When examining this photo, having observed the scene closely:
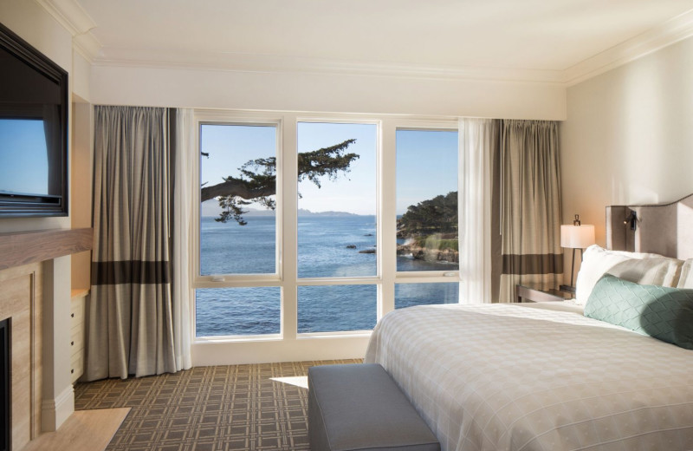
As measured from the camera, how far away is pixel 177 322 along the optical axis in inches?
158

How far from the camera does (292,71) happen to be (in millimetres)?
4141

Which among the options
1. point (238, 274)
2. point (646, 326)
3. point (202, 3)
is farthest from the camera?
point (238, 274)

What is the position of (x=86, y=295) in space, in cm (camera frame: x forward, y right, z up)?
(383, -207, -56)

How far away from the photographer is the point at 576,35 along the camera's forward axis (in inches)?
141

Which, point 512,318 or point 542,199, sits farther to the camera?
point 542,199

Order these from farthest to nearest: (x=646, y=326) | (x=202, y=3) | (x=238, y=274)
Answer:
(x=238, y=274)
(x=202, y=3)
(x=646, y=326)

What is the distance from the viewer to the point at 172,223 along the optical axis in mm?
4023

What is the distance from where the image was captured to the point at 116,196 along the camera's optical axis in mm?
3900

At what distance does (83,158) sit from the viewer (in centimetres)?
384

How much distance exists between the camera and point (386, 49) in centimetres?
384

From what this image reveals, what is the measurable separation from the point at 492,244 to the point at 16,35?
3.86 m

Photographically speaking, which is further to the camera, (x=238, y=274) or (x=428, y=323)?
(x=238, y=274)

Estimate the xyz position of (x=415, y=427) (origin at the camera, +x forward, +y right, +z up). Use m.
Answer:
(1.94, 0.28, -0.81)

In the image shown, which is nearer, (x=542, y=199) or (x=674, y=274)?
(x=674, y=274)

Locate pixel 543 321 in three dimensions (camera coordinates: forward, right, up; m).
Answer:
(2.79, 1.15, -0.56)

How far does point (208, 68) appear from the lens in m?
4.02

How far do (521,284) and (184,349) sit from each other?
3.07 metres

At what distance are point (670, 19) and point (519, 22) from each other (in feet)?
3.31

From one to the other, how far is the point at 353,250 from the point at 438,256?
839mm

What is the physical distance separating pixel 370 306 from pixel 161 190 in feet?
7.19

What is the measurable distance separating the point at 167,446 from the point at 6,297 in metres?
1.18

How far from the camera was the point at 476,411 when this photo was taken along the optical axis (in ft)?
5.72
